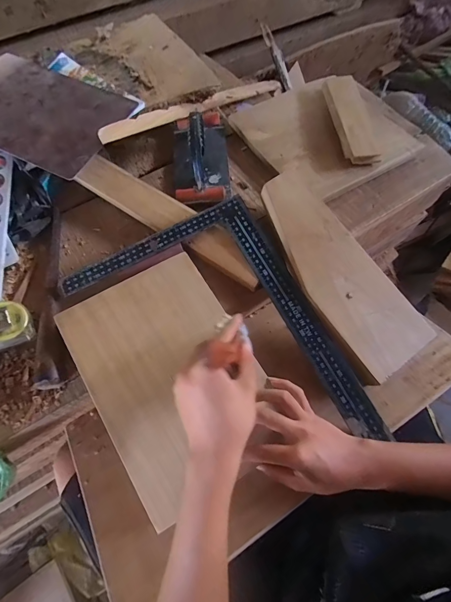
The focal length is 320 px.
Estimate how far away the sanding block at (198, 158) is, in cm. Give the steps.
Opposite edges: (198, 112), (203, 203)
Real size ~ 15.6 cm
Apparent size = sqrt((203 - 198)**2 + (203 - 112)**2) = 91 px
Depth = focal length * real size / apparent size = 320 * 15.6 / 91 = 54.9 cm
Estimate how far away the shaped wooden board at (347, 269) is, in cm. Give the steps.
Opposite edges: (261, 192), (408, 362)
Real size ~ 31.8 cm
Apparent size = sqrt((408 - 261)**2 + (362 - 192)**2) = 225 px
Depth = focal length * real size / apparent size = 320 * 31.8 / 225 = 45.2 cm
